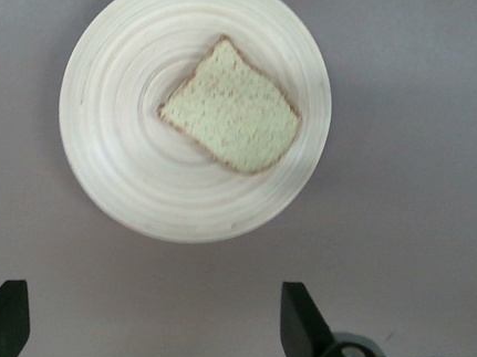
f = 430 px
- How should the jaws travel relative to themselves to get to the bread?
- It needs 63 mm right, 77 mm up and 332 mm forward.
